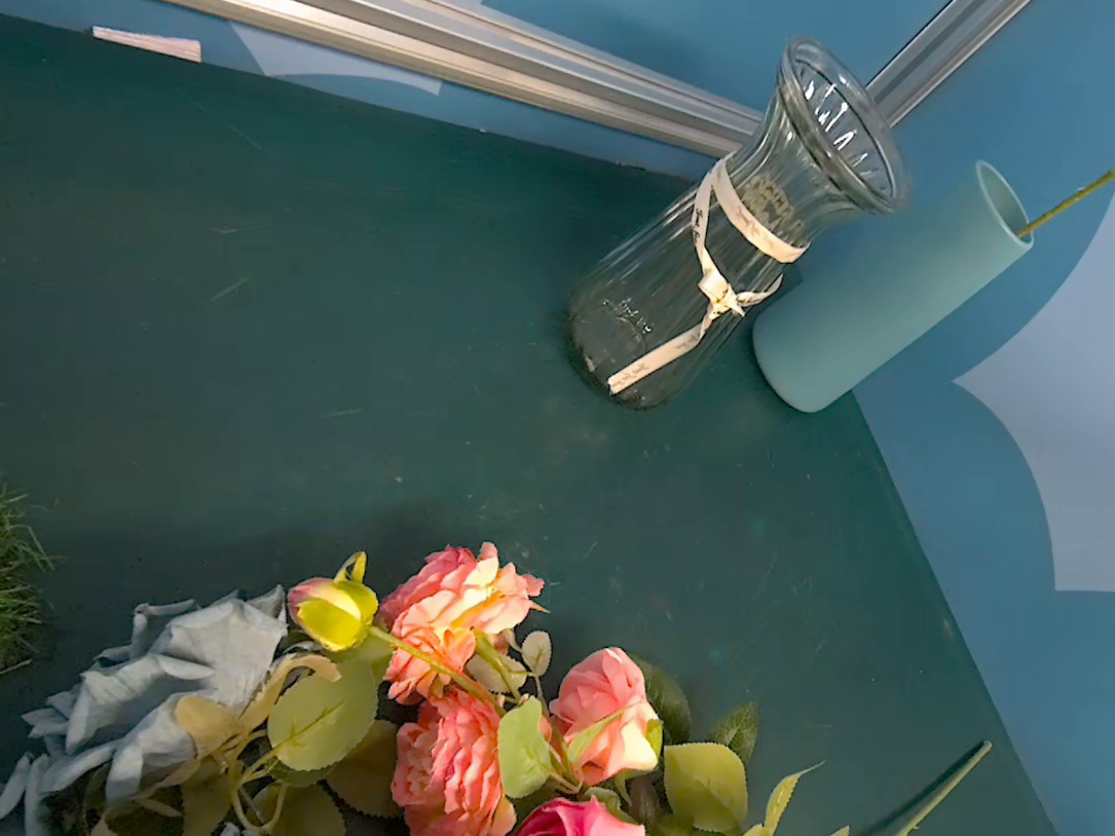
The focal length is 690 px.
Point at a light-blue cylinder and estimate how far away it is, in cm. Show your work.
Location: (834, 328)
Opposite edges: (859, 242), (923, 333)
Apparent span = sqrt((923 - 859)^2 + (333 - 242)^2) = 111 px
Real span ≈ 8.1 cm
Depth = focal length * real span / apparent span = 690 * 8.1 / 111 = 50.4 cm
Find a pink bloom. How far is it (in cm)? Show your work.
Location: (601, 692)
Opposite edges: (584, 661), (624, 772)
Apparent span = sqrt((624 - 584)^2 + (772 - 661)^2) = 118 px
Real span ≈ 5.5 cm
Depth = focal length * real span / apparent span = 690 * 5.5 / 118 = 32.2 cm
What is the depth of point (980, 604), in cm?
69.2
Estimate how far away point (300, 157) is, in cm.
38.3
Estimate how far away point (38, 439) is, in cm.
26.5
